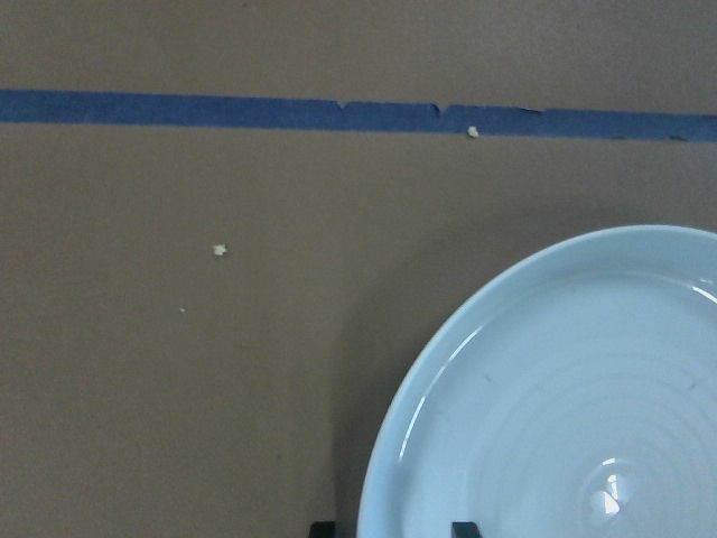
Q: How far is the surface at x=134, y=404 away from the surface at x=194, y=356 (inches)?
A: About 0.8 inches.
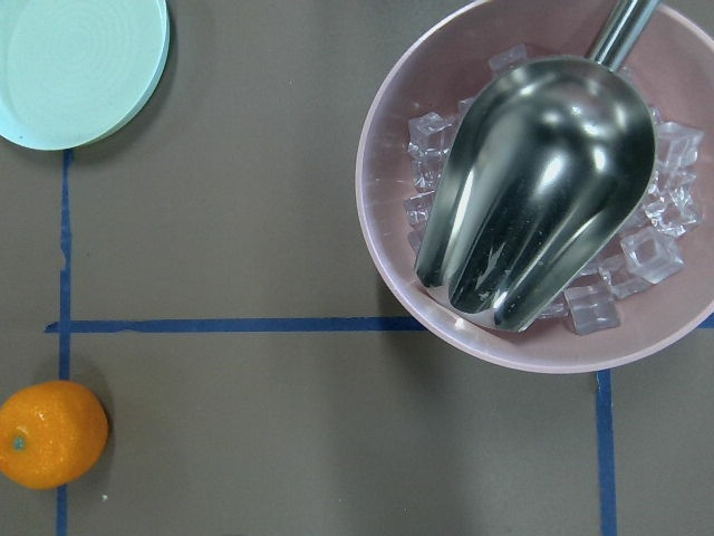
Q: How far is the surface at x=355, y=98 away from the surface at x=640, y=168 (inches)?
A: About 8.0 inches.
